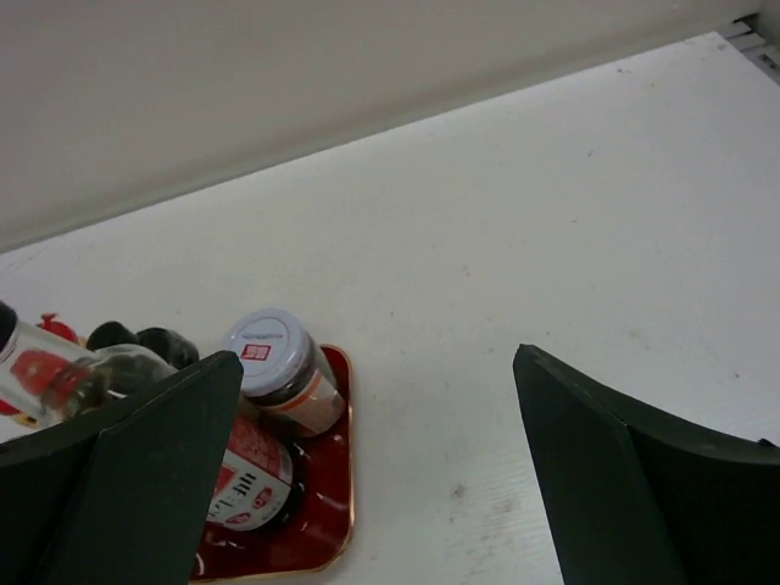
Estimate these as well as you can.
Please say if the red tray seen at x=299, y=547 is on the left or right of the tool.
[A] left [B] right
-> [A] left
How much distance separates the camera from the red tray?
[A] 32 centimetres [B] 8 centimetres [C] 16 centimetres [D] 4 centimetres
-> [A] 32 centimetres
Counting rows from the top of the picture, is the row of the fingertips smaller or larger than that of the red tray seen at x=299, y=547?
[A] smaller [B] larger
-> [A] smaller
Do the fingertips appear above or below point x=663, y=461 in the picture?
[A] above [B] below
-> [A] above
